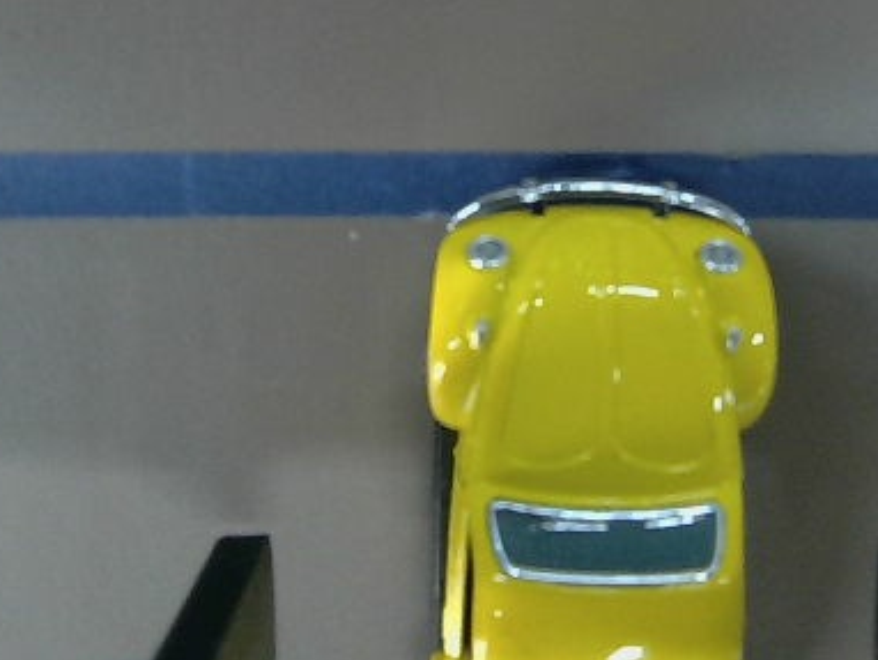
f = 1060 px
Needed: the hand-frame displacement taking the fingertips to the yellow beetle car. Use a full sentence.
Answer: The yellow beetle car is 0.2 cm to the right, 4.5 cm up and 2.5 cm back.
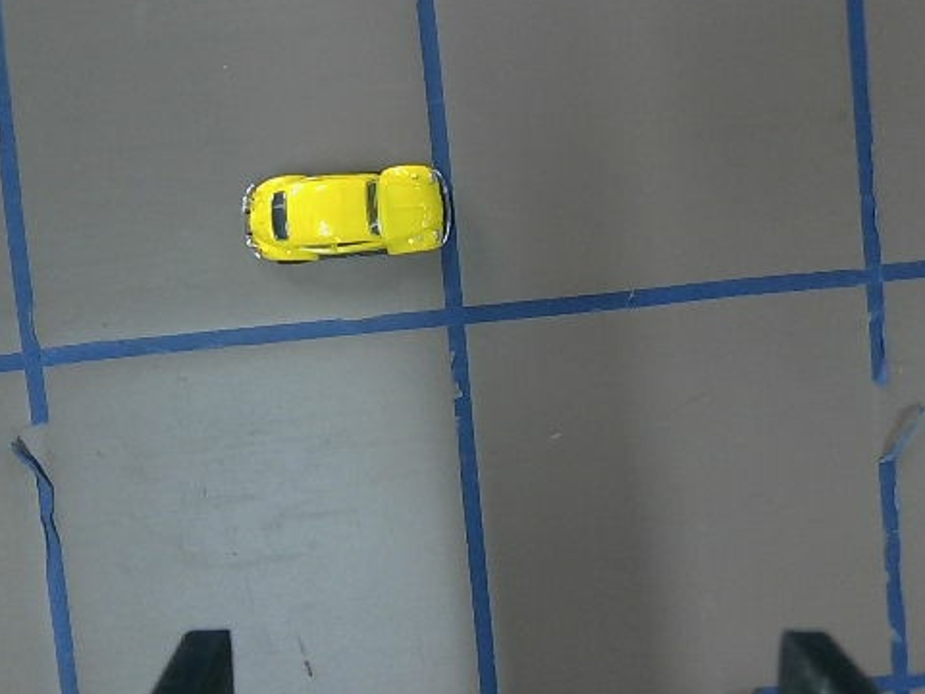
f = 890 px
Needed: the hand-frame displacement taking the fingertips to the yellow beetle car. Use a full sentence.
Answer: The yellow beetle car is 7.9 cm to the left, 8.4 cm up and 31.2 cm forward.
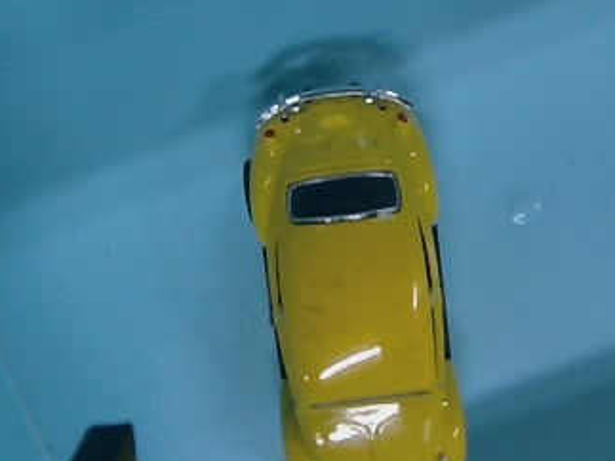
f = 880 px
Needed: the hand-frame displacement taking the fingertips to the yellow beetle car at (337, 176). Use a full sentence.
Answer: The yellow beetle car is 1.2 cm to the left, 4.1 cm up and 4.9 cm forward.
